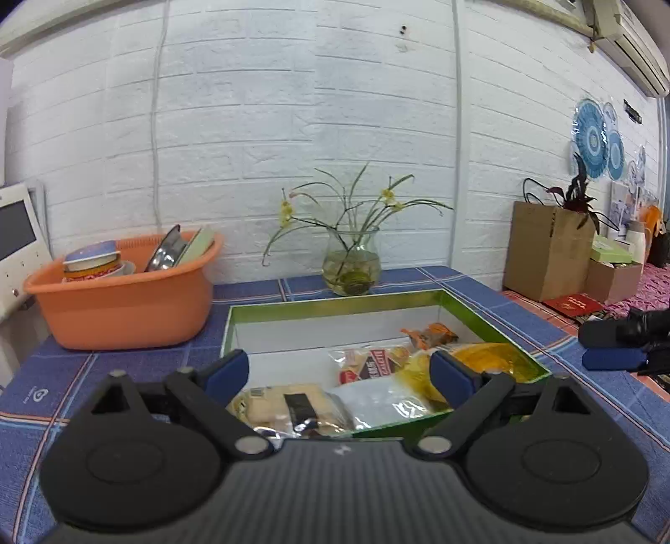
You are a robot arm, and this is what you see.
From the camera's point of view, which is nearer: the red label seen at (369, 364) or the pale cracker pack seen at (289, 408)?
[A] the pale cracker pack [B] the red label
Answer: A
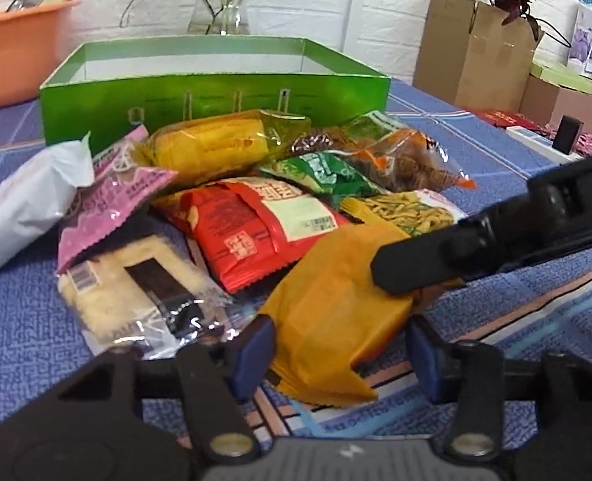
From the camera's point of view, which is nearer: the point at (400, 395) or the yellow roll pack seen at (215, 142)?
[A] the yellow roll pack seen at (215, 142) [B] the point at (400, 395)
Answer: B
